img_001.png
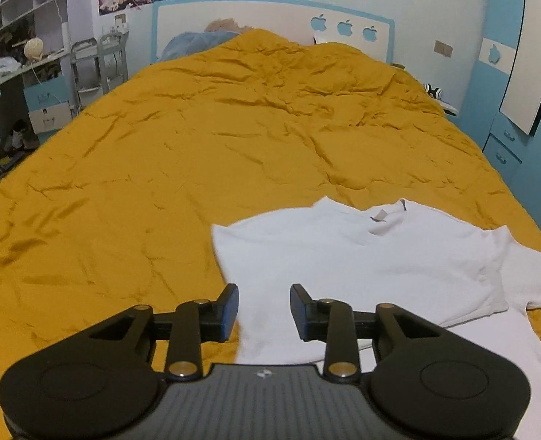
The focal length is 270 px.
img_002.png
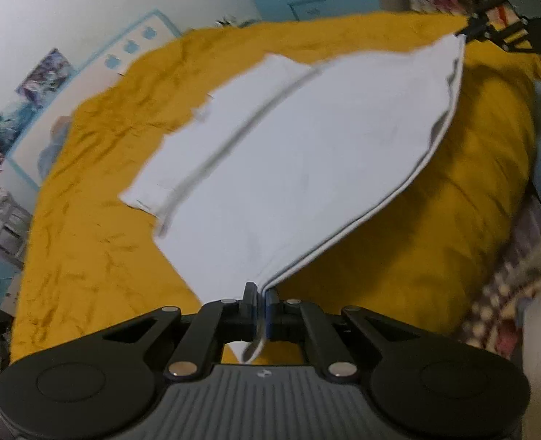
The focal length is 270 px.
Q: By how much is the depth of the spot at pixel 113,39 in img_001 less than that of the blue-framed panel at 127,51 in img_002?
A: 226mm
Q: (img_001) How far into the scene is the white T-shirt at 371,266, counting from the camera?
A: roughly 361mm
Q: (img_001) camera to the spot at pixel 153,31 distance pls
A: roughly 1341mm
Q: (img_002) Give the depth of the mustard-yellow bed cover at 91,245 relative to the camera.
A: roughly 494mm
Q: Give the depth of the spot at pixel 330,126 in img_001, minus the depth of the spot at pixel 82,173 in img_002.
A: -243mm
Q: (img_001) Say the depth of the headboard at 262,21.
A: roughly 1332mm
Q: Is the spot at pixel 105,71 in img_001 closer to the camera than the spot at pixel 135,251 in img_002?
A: no
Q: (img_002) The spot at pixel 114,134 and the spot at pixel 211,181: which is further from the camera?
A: the spot at pixel 114,134
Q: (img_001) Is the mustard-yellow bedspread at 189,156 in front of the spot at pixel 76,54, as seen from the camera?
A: yes
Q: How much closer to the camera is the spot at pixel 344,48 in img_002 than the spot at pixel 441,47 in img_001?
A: 864mm
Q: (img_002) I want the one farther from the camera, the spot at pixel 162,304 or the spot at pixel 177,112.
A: the spot at pixel 177,112
